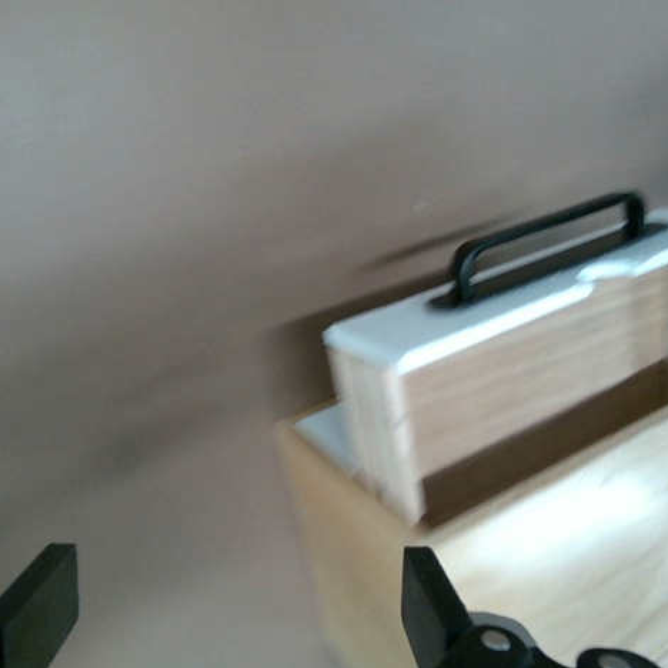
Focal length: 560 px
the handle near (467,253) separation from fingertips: 25.6 cm
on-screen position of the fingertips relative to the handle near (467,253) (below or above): below
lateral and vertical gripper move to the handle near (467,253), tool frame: right by 13.0 cm, then up by 10.6 cm
